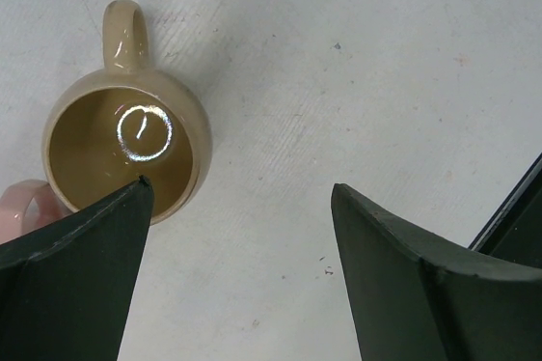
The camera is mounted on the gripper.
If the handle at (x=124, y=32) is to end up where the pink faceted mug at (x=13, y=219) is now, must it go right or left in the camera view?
left
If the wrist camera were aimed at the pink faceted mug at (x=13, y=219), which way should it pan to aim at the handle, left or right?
right
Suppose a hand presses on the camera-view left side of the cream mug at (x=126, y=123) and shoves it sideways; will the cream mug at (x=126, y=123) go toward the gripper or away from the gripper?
toward the gripper
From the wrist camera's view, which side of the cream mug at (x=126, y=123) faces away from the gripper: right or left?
left
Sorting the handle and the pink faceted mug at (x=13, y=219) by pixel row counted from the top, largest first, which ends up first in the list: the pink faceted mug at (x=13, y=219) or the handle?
the pink faceted mug
